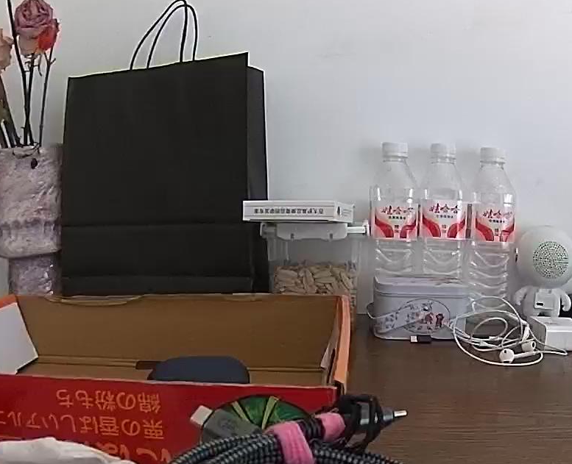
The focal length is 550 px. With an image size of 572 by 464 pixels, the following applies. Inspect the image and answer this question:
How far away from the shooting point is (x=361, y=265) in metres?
0.673

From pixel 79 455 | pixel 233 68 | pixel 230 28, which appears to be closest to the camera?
pixel 79 455

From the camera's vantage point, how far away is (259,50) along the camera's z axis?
2.396ft

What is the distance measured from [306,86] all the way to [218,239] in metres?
0.248

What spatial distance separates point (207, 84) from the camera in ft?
2.072

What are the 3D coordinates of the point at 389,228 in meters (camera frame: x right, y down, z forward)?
(0.127, -0.006, 0.668)

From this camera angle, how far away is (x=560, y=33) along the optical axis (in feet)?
2.197

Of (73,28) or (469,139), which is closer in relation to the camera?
(469,139)

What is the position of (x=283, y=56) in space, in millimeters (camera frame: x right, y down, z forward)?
(-4, -243, 726)

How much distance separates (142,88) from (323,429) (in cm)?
59.1

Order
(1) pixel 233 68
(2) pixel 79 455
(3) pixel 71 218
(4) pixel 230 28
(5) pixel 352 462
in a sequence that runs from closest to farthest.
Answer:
(5) pixel 352 462
(2) pixel 79 455
(1) pixel 233 68
(3) pixel 71 218
(4) pixel 230 28

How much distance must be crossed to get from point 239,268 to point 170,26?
1.228 feet

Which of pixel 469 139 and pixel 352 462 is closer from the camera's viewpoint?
pixel 352 462

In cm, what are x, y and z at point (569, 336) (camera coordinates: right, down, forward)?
(31.0, 10.2, 53.4)

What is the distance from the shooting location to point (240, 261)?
2.075 ft

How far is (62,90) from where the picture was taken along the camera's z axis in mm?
770

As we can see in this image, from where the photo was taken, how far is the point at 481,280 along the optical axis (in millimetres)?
659

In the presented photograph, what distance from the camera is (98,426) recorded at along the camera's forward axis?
0.845 feet

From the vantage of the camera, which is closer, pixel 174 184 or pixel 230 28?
pixel 174 184

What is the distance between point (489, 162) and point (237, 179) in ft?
1.038

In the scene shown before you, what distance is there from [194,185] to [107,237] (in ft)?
0.427

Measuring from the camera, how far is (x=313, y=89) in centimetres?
72.3

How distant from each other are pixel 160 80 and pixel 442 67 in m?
0.364
